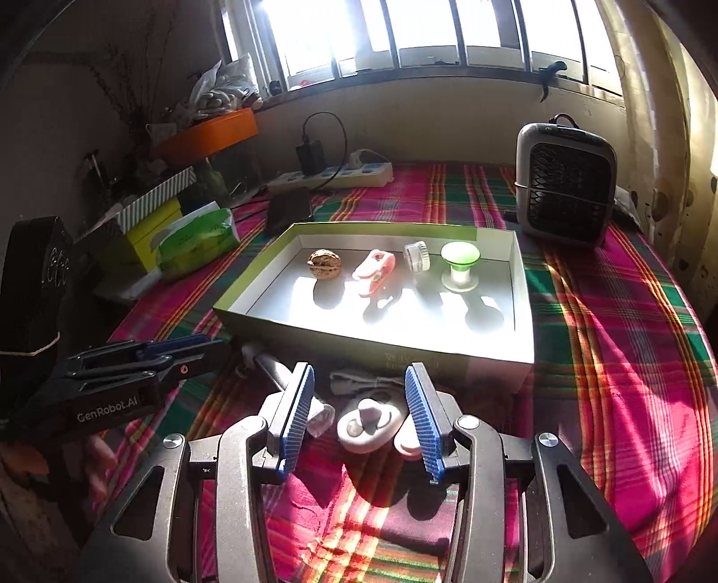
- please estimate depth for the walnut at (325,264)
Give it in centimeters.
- 25.8cm
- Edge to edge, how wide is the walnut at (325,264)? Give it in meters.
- 0.032m
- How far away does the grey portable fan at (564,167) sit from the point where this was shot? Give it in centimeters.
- 19.3cm
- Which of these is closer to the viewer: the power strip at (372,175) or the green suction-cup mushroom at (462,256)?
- the green suction-cup mushroom
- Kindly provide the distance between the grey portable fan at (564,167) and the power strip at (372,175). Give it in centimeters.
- 31.5cm
